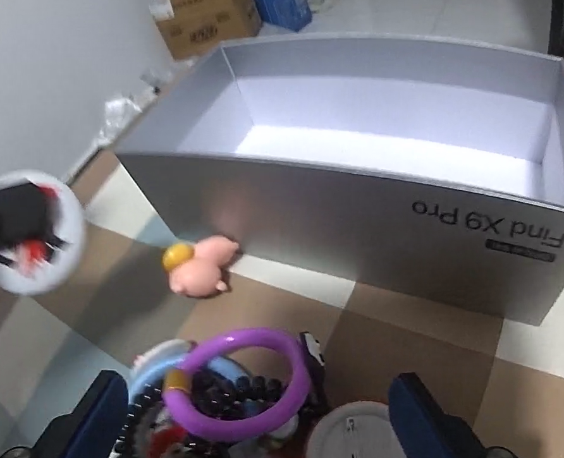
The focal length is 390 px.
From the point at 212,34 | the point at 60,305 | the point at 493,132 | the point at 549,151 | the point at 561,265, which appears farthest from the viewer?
the point at 212,34

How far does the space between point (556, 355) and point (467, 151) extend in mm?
112

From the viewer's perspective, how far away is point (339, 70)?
7.44 inches

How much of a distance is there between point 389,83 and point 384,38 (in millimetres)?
25

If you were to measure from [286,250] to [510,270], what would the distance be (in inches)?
3.53

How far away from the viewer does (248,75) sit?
0.707 ft

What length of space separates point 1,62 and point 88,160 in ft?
1.289

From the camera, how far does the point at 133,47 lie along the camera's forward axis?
3.380ft

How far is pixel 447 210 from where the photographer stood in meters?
0.104

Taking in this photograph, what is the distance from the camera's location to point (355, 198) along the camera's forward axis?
118 millimetres

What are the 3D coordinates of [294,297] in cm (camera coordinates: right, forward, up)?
(0.5, 16.2, -2.9)

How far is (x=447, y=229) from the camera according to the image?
0.360 ft

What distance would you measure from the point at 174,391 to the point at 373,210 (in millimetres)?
83

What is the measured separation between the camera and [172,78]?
1.063 meters

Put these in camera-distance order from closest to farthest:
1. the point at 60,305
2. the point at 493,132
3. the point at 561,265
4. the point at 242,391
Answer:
the point at 561,265 < the point at 242,391 < the point at 493,132 < the point at 60,305

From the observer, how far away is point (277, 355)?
0.481 ft

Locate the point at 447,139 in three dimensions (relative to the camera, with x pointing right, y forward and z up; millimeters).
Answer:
(87, 189, 48)

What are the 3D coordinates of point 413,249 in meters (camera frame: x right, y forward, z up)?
(0.044, 0.125, -0.006)

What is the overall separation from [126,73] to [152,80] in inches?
3.51

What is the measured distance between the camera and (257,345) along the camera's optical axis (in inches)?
5.04

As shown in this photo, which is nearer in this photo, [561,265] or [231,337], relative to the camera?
[561,265]

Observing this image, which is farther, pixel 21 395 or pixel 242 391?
pixel 21 395

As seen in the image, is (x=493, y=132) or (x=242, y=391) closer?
(x=242, y=391)
